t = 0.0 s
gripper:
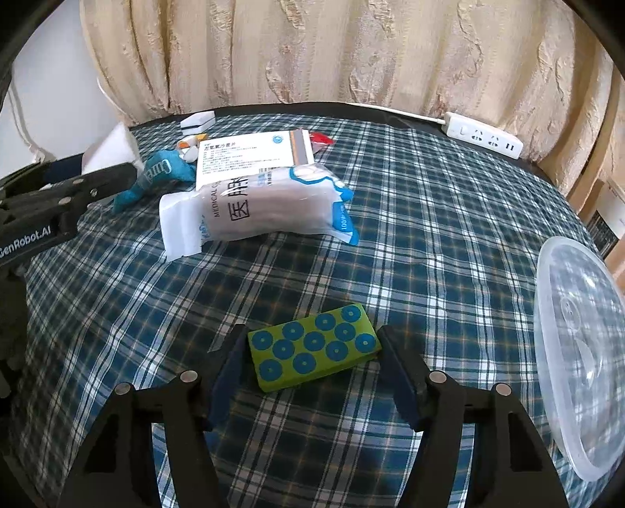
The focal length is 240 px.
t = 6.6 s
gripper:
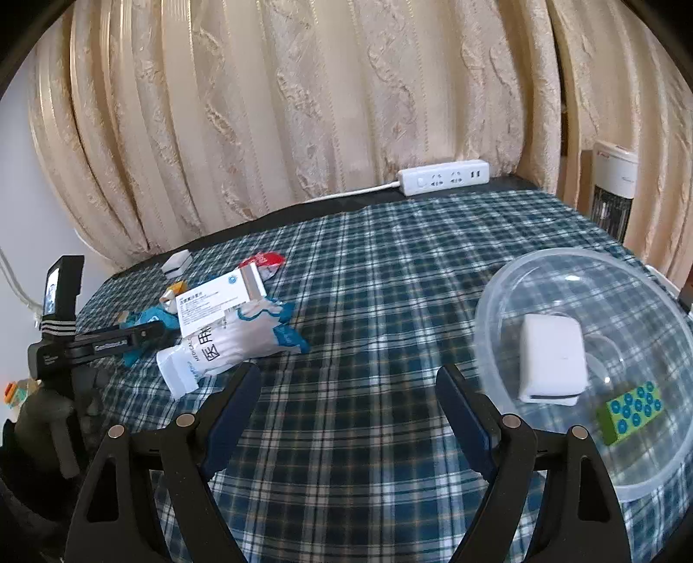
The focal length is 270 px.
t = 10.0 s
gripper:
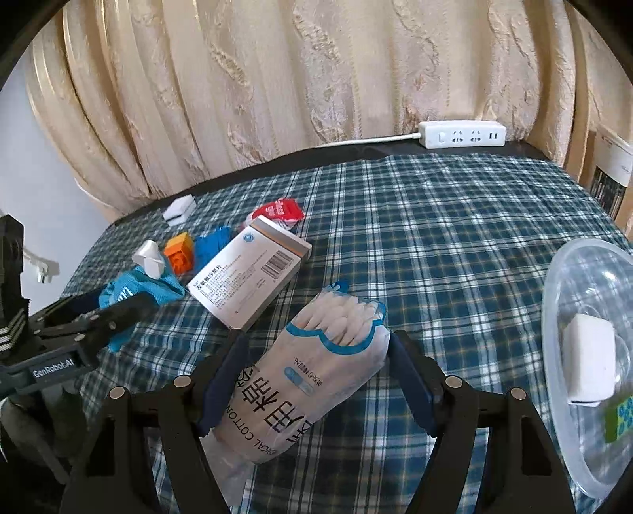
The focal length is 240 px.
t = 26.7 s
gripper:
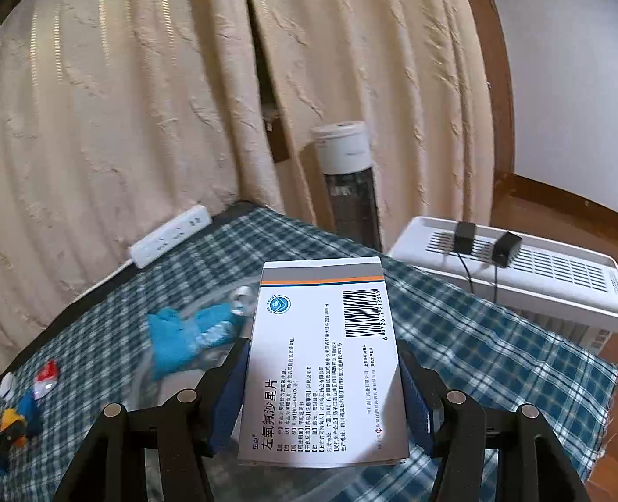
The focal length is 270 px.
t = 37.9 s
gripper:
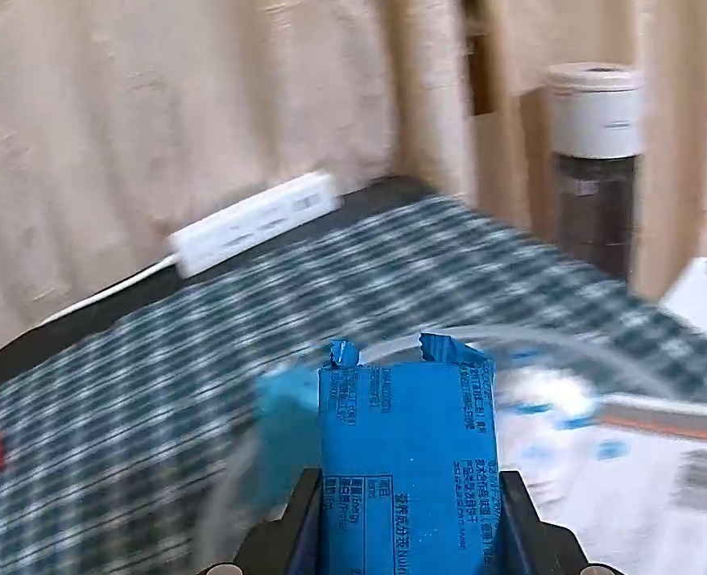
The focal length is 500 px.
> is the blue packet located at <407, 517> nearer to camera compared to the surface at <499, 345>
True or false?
true
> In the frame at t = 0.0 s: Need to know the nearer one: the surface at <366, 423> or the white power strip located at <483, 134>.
the surface at <366, 423>
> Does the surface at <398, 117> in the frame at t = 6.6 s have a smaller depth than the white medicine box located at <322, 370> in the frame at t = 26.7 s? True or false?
false
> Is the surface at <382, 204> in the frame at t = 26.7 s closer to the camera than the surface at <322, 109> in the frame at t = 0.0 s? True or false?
false
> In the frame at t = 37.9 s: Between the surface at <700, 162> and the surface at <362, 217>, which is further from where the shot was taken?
the surface at <700, 162>
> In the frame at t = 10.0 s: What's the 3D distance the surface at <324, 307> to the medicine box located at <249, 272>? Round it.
11cm
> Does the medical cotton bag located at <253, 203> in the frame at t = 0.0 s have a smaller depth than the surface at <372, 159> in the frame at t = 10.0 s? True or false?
true
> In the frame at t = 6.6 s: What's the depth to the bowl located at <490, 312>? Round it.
16cm
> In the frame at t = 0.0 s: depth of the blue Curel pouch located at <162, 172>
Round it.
20cm
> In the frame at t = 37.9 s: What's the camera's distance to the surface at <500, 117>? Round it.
54cm
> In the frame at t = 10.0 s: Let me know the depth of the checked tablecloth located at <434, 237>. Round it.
21cm
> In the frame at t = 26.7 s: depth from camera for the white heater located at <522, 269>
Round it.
38cm
